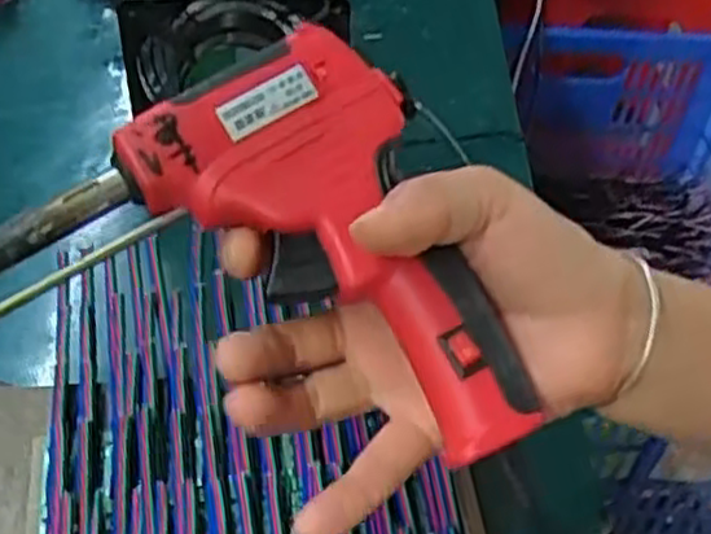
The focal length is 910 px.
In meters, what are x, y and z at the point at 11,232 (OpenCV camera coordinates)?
(-0.106, -0.011, 0.273)

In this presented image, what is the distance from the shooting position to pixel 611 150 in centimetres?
140.9

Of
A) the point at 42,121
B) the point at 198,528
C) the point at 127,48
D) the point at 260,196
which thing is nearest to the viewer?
the point at 260,196

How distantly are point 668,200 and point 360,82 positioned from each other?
1150mm

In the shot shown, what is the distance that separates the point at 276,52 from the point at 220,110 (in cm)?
2.7

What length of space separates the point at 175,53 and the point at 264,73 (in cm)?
20.3

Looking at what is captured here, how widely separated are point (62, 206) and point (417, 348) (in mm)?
119

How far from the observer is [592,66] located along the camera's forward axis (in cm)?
133.5

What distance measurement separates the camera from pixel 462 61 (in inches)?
24.90

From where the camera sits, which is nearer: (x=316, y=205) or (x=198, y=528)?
(x=316, y=205)

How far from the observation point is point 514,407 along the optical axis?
0.918ft

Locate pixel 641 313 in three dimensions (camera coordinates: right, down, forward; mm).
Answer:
(98, 16, 316)

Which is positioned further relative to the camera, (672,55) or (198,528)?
(672,55)

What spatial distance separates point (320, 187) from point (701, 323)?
6.34 inches

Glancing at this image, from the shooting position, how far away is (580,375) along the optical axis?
0.300 meters

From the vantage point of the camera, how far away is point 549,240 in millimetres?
302

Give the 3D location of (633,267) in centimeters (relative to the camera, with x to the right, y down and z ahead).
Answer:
(9.5, 0.0, 31.5)

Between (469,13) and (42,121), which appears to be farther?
(469,13)

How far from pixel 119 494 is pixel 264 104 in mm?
158

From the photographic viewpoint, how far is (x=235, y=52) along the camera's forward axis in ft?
1.545

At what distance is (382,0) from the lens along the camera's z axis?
68.4 centimetres

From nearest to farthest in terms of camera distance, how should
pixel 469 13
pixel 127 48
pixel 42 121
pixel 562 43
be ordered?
1. pixel 127 48
2. pixel 42 121
3. pixel 469 13
4. pixel 562 43

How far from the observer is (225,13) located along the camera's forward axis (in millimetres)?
491
